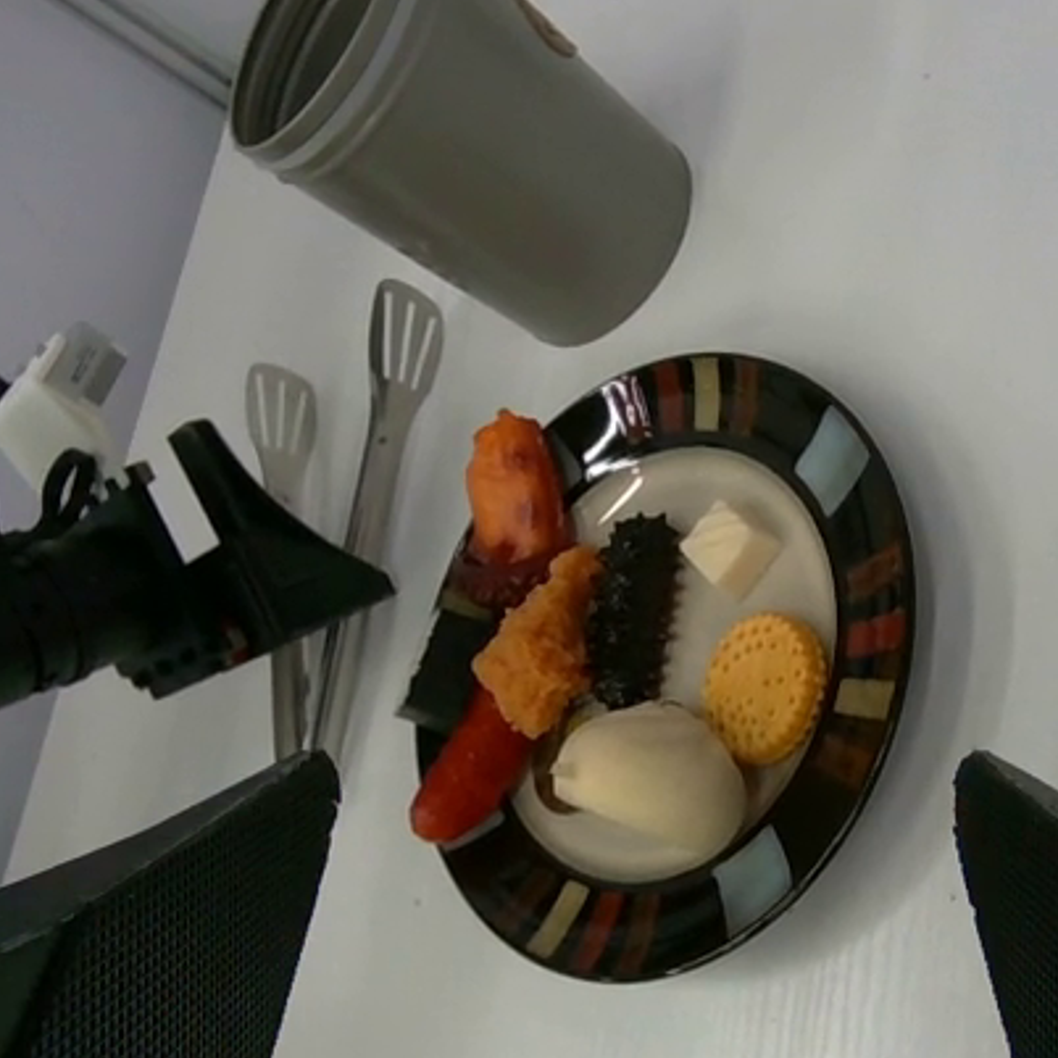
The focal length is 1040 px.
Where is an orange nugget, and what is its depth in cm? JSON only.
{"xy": [532, 667], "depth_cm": 35.5}
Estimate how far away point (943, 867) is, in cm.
29.7
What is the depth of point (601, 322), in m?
0.451
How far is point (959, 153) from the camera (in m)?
0.359
